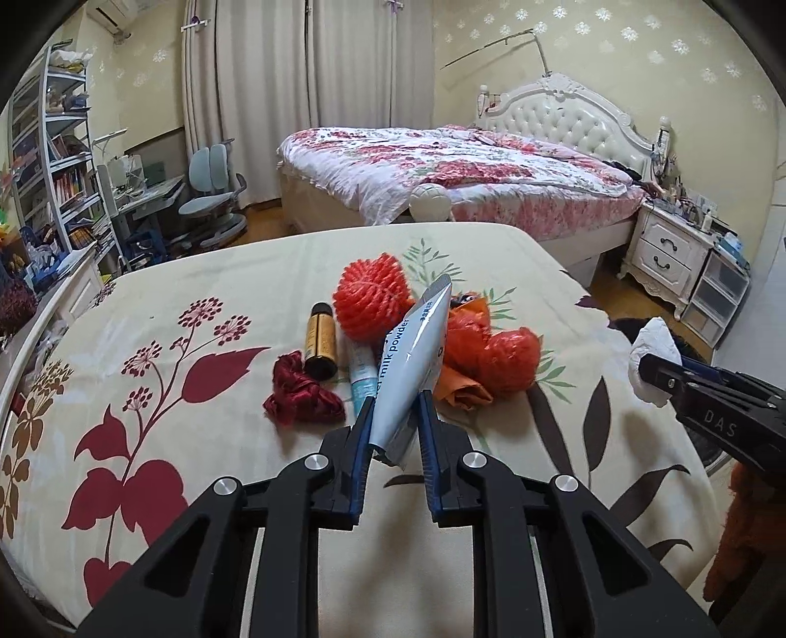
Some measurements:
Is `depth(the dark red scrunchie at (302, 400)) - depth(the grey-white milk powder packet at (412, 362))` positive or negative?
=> Positive
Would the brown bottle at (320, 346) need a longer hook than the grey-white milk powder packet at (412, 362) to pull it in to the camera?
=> Yes
